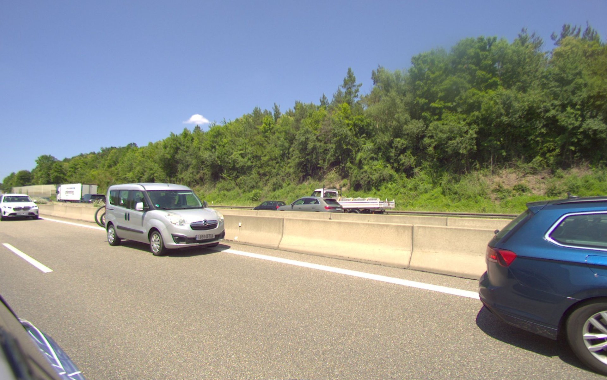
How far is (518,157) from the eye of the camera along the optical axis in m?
31.4

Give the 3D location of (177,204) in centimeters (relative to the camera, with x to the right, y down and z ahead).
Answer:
(-382, 48, 994)

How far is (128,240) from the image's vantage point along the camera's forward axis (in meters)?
8.76

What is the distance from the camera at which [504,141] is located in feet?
111

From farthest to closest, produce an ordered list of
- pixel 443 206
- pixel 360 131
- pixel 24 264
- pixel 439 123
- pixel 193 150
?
pixel 193 150 > pixel 360 131 > pixel 439 123 > pixel 443 206 > pixel 24 264

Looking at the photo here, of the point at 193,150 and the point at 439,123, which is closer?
the point at 439,123

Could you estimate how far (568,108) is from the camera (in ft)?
86.4

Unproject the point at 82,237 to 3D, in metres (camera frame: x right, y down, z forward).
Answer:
(-7.99, 1.76, 11.67)

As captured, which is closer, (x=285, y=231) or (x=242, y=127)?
(x=285, y=231)

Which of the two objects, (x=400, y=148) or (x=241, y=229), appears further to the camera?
(x=400, y=148)

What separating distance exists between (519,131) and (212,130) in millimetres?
50364

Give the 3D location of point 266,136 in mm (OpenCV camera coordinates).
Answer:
(-5584, -9068, 55606)

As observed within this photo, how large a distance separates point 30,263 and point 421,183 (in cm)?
3316

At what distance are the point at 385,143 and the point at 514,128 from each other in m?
12.8

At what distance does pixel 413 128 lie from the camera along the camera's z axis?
3429 centimetres

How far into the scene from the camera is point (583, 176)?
26.3 m

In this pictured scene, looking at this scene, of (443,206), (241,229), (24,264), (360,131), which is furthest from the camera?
(360,131)

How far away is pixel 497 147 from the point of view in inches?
1230

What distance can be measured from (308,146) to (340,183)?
23.3 feet

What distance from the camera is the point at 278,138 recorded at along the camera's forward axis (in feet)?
193

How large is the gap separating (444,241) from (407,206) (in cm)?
1257

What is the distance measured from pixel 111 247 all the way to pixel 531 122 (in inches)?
1374

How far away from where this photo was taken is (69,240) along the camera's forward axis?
10.9 meters
